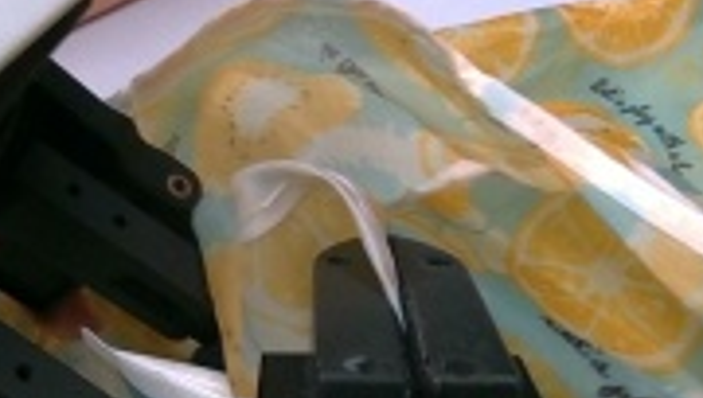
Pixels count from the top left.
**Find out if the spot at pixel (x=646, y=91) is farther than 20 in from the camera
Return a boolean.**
false

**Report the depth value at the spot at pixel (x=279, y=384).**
about 8.7 cm

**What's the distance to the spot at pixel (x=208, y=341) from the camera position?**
about 17.2 cm

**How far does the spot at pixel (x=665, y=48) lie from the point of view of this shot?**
about 27.8 cm

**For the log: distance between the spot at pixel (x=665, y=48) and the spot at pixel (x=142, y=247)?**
about 18.9 cm

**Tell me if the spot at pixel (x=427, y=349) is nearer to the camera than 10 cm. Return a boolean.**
true

